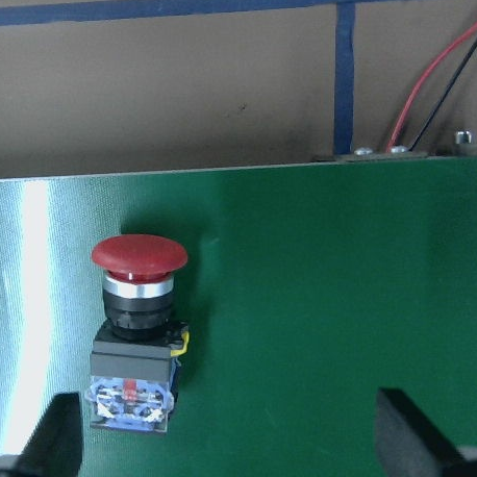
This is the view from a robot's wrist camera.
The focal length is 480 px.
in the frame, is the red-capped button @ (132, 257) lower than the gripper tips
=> no
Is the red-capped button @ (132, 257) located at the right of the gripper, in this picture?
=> no
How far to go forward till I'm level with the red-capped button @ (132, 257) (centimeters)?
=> 3.6
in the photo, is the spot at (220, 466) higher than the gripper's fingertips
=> no
